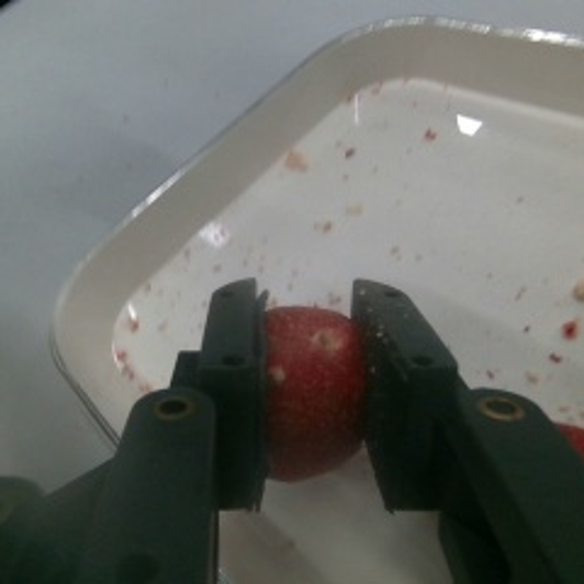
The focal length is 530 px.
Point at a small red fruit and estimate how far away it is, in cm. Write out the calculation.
Location: (312, 358)
Edge pixels: (315, 310), (315, 473)
Size in the image = 473 − 310 = 163 px
Physical size ≈ 2.6 cm
Depth = focal length × physical size / size in the image = 530 × 2.6 / 163 = 8.5 cm
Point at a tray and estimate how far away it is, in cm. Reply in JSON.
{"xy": [468, 164], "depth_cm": 14.4}
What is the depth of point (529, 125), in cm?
14.5
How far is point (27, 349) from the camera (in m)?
0.17
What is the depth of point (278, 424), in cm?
8.1
